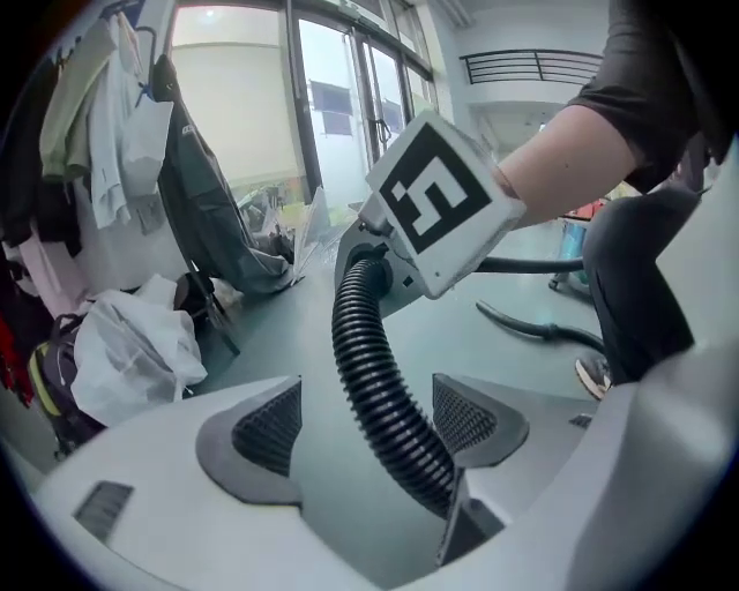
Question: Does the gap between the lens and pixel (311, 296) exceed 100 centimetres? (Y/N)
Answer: N.

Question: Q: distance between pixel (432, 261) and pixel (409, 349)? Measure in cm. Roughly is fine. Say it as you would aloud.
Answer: Forty-three centimetres.

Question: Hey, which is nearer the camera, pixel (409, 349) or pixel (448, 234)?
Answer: Pixel (448, 234).

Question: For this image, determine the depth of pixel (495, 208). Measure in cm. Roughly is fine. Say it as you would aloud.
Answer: Seven centimetres.

